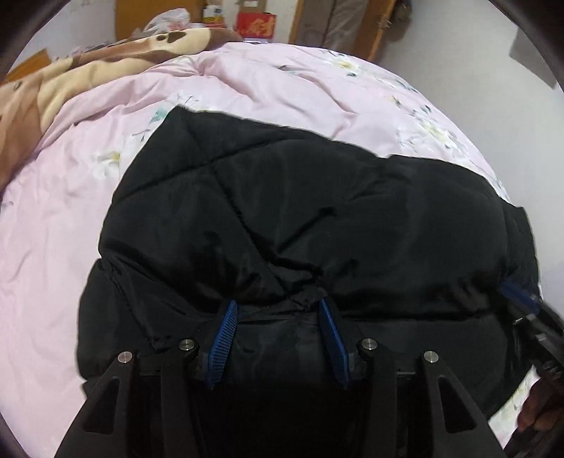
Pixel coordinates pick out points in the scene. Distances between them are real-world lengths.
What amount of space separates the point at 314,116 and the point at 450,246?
308 mm

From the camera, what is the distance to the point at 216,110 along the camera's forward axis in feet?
1.011

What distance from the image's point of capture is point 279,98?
0.330m

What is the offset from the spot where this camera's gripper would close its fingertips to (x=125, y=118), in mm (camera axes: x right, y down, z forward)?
(-295, -280, 152)

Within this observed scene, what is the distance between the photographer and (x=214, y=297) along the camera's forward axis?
0.382ft

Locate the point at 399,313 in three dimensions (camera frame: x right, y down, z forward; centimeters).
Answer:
(7.2, 4.0, 11.2)

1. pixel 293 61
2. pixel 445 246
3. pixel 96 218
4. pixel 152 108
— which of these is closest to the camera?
pixel 445 246

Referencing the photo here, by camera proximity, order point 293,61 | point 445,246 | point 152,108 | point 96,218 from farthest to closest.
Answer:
point 293,61 > point 152,108 > point 96,218 > point 445,246

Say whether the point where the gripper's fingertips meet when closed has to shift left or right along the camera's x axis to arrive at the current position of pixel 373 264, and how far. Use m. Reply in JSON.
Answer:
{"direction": "right", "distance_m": 0.054}

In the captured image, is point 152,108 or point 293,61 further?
point 293,61

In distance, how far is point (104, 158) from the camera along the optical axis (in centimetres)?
22.7

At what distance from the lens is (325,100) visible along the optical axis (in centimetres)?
36.9

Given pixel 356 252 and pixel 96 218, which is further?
pixel 96 218

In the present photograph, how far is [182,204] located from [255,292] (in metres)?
0.068

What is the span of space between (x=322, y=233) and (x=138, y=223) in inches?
4.38

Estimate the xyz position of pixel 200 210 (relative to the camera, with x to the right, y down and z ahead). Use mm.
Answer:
(-46, -21, 119)

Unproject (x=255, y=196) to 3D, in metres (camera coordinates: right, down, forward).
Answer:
(-0.014, -0.029, 0.123)

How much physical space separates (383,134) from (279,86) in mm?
223

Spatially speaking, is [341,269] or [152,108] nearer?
[341,269]

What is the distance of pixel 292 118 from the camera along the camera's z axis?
0.309 meters

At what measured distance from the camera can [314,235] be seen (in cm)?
12.2

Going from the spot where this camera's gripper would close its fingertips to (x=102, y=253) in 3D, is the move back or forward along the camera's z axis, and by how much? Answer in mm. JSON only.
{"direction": "back", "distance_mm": 20}

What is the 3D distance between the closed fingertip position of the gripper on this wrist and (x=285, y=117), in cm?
30.4

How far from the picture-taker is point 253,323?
0.109 metres

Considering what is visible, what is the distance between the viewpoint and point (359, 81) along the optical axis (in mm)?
522

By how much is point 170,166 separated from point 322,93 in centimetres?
42.3
